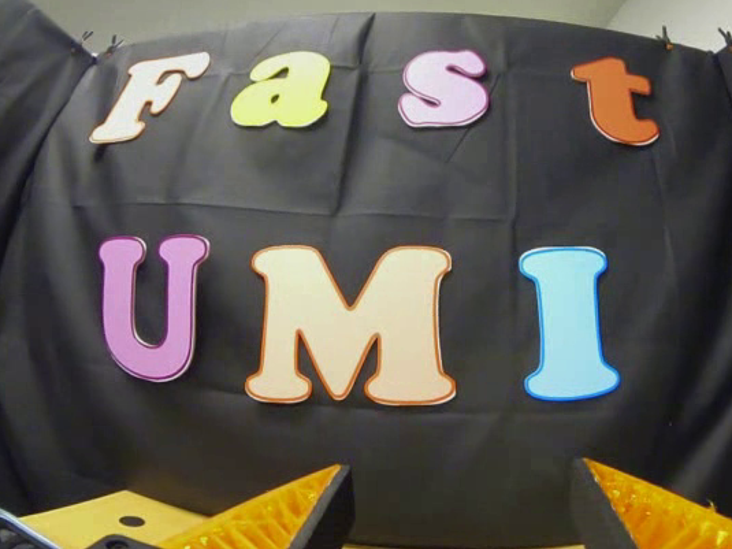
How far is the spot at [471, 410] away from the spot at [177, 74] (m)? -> I get 1.142 m.
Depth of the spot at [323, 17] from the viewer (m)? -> Maybe 0.994 m.
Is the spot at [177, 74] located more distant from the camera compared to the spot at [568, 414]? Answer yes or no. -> yes
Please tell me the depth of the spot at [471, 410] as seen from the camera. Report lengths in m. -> It's roughly 0.685 m from the lens.
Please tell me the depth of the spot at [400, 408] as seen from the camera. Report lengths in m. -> It's about 0.702 m away.
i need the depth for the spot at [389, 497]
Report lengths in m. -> Around 0.674 m.
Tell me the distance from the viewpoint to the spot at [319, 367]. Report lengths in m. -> That's 0.731 m.
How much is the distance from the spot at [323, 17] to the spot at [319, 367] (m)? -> Approximately 0.986 m.
